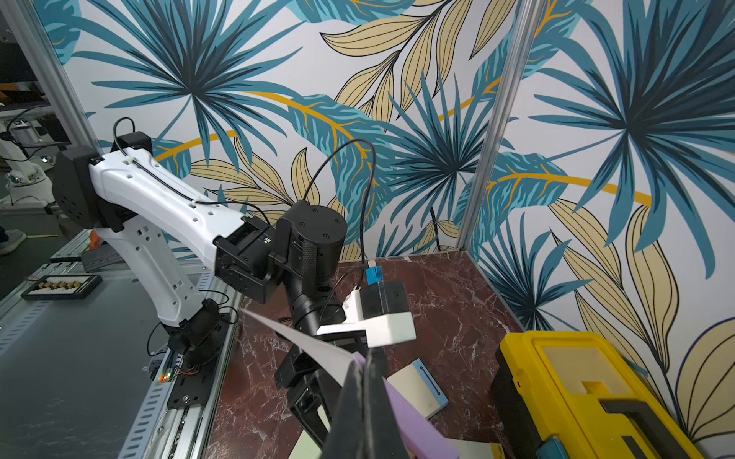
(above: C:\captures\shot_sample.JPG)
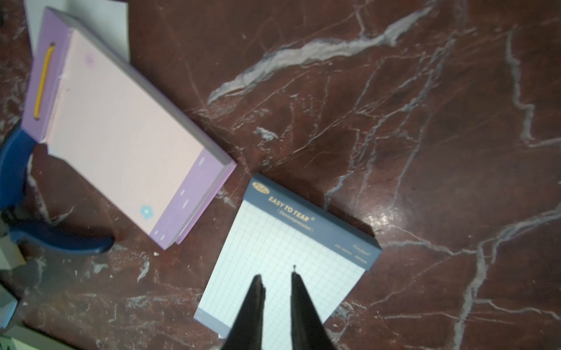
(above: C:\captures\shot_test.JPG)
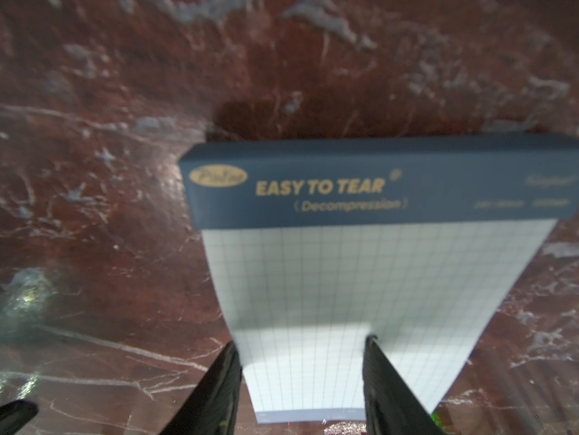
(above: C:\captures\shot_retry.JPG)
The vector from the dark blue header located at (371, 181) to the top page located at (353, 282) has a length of 34 mm.
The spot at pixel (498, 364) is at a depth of 125 mm.
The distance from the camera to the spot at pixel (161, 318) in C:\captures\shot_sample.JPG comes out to 462 mm.
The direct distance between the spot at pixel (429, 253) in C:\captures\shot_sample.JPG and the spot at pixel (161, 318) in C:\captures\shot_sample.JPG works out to 721 mm.
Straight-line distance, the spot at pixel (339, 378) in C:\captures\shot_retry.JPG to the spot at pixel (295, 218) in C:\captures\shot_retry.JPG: 89 mm.
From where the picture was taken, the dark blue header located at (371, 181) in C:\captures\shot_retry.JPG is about 52 mm away.
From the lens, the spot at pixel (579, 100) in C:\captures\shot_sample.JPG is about 508 mm away.
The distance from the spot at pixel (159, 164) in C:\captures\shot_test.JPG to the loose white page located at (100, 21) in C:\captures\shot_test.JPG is 104 mm.
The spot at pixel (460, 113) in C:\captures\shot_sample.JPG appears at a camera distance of 696 mm.
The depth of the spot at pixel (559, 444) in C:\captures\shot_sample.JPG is 338 mm.
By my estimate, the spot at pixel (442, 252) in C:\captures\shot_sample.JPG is 881 mm from the camera.
